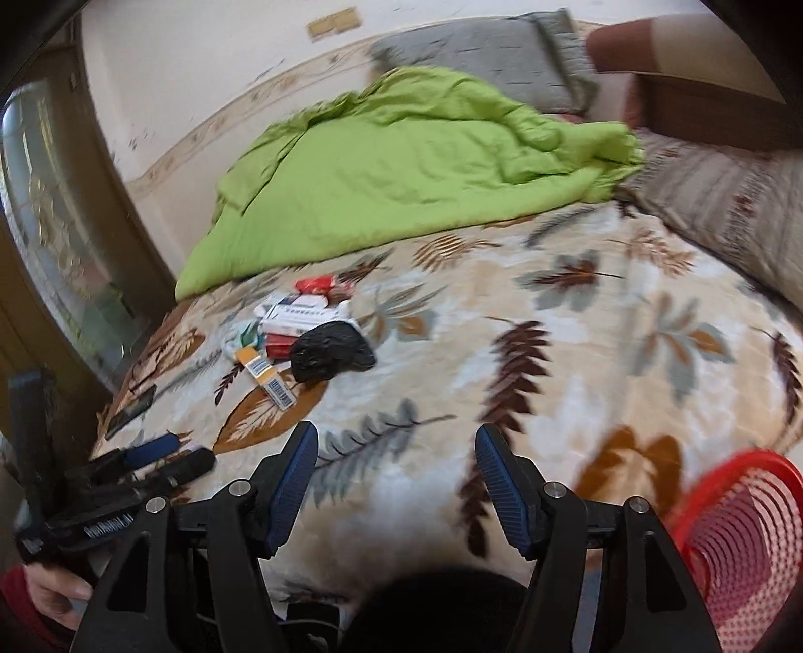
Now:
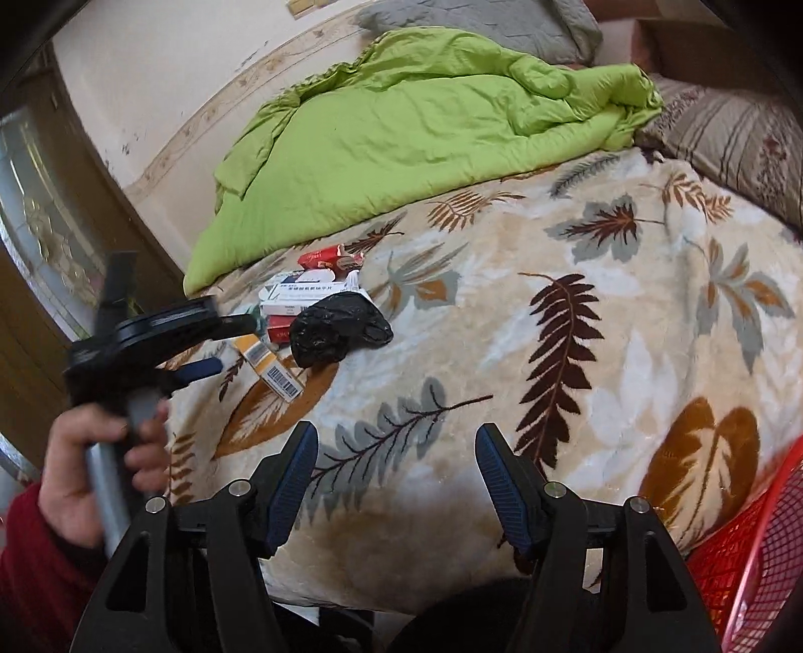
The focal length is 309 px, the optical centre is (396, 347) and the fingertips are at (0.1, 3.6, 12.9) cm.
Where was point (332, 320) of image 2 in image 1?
[328, 345]
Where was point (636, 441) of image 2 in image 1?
[567, 456]
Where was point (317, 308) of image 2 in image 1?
[315, 333]
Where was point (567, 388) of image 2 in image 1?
[514, 412]
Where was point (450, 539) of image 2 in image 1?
[418, 526]
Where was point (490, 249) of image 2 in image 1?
[465, 293]
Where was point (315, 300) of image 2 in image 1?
[311, 325]
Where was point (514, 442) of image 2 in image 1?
[466, 451]
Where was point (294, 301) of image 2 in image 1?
[290, 323]
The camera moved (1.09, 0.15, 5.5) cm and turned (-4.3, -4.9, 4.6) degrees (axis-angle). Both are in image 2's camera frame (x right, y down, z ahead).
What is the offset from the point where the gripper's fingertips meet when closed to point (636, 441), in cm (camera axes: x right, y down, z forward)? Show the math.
In image 1: (567, 456)
Lens distortion: too large to triangulate
Depth by eye: about 13.2 cm
Right of the camera: about 13.8 cm
Down from the camera: about 5.4 cm
From the fingertips = (right, down, depth) - fingertips = (13.8, 5.4, 13.2) - (0.1, 3.6, 12.9) = (13.7, 1.8, 0.3) cm
Between the fingers? no
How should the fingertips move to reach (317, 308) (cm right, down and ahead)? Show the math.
In image 1: (315, 333)
Lens distortion: small
With the camera's turn undone = (315, 333) rotated by (4.3, 4.9, -4.6) degrees = (341, 316)
Disparity in x = 341 - 317 = 24 px
Pixels from centre = 341 - 396 = -55 px
Depth = (focal length * move right - pixels from centre * move ahead) / disparity = (309 * 1.09 - (-55) * 5.5) / 24 = (336.81 - (-302.5)) / 24 = 639.31 / 24 = 26.6 cm
Right of the camera: about -7.0 cm
Down from the camera: about -3.5 cm
From the fingertips = (right, down, depth) - fingertips = (-7.0, -3.5, 26.6) - (0.1, 3.6, 12.9) = (-7.1, -7.1, 13.7) cm
Between the fingers? no
